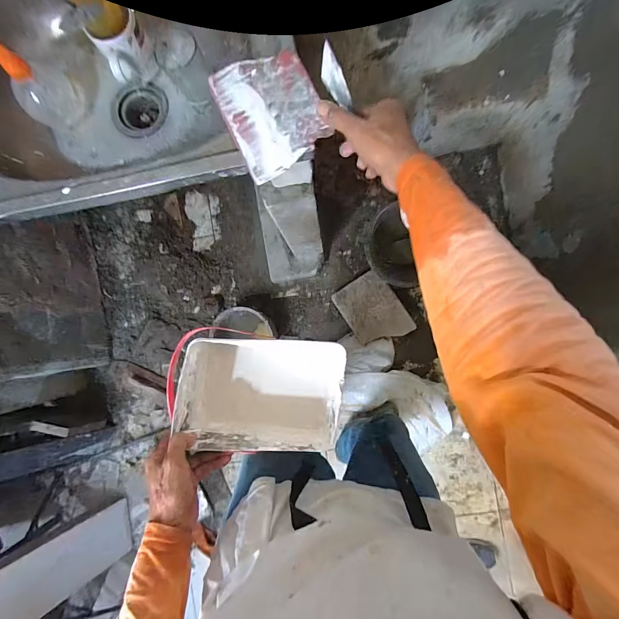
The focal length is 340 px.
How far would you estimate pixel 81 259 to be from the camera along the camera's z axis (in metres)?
1.312

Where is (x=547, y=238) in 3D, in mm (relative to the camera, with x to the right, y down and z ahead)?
(736, -220, 1061)

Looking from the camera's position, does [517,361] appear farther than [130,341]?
No

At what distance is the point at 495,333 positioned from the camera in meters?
0.277

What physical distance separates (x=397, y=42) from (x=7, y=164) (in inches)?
34.62

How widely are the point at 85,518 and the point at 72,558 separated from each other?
12.3cm

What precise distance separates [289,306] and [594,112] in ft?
3.382

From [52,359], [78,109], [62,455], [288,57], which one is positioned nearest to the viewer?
[288,57]

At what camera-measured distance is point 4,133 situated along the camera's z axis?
1.912ft

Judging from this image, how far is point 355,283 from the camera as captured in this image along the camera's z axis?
49.01 inches

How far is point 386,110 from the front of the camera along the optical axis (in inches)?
15.94

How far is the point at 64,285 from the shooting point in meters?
1.196

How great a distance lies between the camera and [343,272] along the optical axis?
133.9cm

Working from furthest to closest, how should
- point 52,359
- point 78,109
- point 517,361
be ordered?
point 52,359, point 78,109, point 517,361

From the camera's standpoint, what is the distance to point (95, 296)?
1344mm

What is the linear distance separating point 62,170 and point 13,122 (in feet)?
0.322

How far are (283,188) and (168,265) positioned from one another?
3.020ft

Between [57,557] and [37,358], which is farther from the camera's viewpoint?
[57,557]

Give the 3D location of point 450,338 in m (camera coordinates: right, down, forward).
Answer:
(0.128, 0.026, 0.312)

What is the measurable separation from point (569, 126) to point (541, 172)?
0.483 feet

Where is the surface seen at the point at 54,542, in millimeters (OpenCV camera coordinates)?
(-885, 809, 1191)

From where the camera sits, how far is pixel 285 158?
0.473 metres
